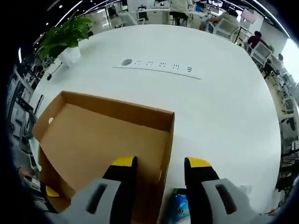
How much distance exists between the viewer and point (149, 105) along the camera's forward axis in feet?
0.730

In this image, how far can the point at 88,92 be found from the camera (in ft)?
0.839

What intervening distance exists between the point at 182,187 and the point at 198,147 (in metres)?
0.088

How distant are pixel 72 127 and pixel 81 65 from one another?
0.387 m

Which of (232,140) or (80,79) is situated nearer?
(232,140)

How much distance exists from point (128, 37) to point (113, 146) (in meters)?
0.579

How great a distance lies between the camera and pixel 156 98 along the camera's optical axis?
0.230m

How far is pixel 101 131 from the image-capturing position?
0.145 metres

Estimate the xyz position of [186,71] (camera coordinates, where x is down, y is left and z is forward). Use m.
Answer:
(-0.126, -0.087, 0.267)

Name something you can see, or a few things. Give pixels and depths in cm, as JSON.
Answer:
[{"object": "white desk", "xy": [225, 107], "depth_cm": 21.3}, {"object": "box", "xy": [102, 135], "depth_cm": 14.2}]

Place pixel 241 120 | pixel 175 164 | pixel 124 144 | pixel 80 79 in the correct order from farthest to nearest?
pixel 80 79 → pixel 241 120 → pixel 175 164 → pixel 124 144

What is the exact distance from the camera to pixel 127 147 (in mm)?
134

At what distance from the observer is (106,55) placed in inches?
13.45

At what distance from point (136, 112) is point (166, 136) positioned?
0.180 feet

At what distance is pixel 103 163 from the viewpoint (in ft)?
0.397

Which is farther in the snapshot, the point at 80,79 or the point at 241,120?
the point at 80,79

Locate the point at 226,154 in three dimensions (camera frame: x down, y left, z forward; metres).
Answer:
(0.089, -0.152, 0.166)

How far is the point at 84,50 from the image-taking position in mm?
434
